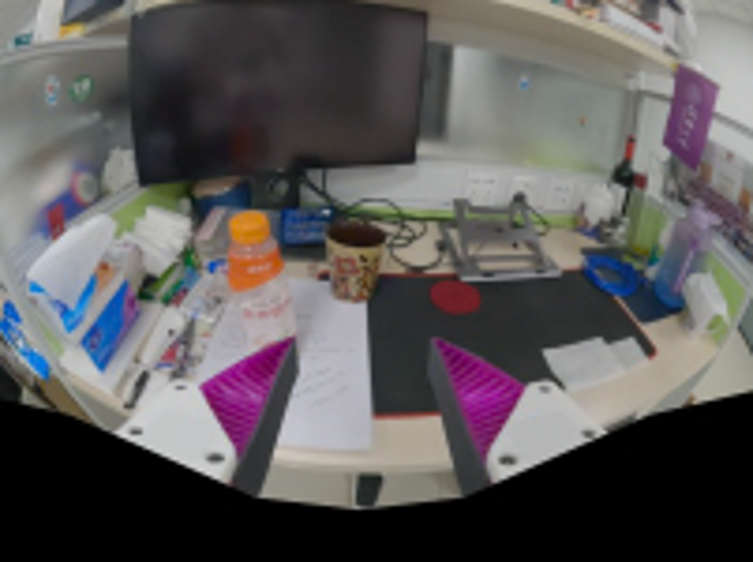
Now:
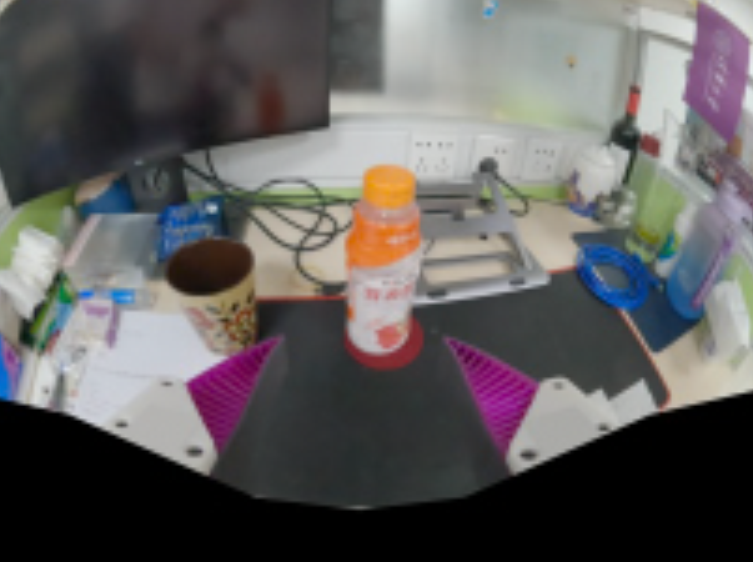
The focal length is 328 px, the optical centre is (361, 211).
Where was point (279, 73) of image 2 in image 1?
[386, 121]
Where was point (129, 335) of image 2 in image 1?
[264, 292]
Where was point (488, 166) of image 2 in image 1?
[520, 197]
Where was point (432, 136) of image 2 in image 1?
[481, 175]
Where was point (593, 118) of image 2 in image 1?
[599, 163]
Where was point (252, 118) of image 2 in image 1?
[362, 149]
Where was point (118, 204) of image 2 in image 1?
[238, 202]
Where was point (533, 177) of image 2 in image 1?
[552, 208]
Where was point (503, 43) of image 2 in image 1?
[533, 107]
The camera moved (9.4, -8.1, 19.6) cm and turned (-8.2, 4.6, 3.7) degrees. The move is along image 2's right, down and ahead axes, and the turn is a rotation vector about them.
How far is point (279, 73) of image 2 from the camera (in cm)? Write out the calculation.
In image 1: (386, 121)
Lens distortion: too large to triangulate
Depth ≈ 39.2 cm
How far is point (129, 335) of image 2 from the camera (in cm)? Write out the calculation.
In image 1: (264, 292)
Lens distortion: too large to triangulate
Depth ≈ 29.9 cm
